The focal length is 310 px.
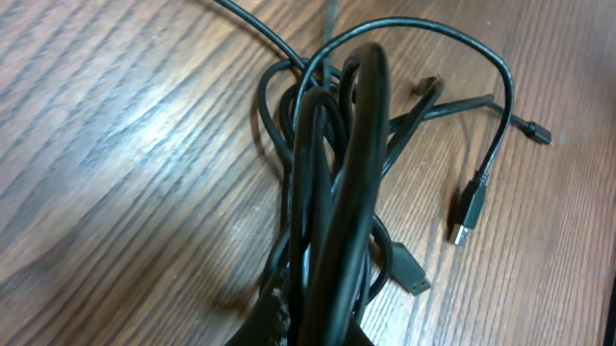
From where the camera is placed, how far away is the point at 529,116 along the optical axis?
249 mm

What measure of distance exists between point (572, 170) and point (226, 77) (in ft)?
0.962

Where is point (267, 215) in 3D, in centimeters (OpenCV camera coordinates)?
(-2.0, 2.0, 14.9)

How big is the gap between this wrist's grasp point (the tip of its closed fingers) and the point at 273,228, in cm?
5.7

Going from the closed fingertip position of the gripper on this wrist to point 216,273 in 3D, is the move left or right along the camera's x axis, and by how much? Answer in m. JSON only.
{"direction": "left", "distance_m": 0.039}

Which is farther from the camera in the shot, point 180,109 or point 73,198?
point 180,109

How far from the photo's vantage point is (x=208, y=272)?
13.4 centimetres

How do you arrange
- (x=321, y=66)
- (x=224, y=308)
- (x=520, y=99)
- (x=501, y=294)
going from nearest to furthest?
1. (x=224, y=308)
2. (x=321, y=66)
3. (x=501, y=294)
4. (x=520, y=99)

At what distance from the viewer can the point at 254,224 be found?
0.146 m

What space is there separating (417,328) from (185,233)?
0.138 meters

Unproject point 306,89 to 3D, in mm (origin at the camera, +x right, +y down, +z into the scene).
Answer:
(-1, -43, 160)

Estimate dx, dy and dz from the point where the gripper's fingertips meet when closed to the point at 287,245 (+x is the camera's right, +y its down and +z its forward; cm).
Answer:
(-0.9, 0.0, 5.3)

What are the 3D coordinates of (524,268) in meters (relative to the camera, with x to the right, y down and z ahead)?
(0.155, 0.069, 0.223)

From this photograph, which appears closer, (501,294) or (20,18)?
(20,18)

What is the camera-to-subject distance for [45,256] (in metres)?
0.112

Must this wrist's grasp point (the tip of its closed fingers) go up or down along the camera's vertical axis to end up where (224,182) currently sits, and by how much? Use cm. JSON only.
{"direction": "up", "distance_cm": 3.0}

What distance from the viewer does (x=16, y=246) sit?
4.30 inches

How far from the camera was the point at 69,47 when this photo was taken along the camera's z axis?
4.84 inches

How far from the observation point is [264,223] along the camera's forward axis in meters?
0.148

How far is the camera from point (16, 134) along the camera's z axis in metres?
0.113

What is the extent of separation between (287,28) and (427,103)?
0.093m

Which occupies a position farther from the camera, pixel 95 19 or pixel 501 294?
pixel 501 294

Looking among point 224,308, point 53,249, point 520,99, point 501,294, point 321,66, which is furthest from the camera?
point 520,99

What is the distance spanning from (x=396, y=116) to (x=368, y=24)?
0.181 feet

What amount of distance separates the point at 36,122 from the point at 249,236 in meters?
0.093

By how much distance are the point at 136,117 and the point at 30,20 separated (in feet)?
0.166

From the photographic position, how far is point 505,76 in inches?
8.72
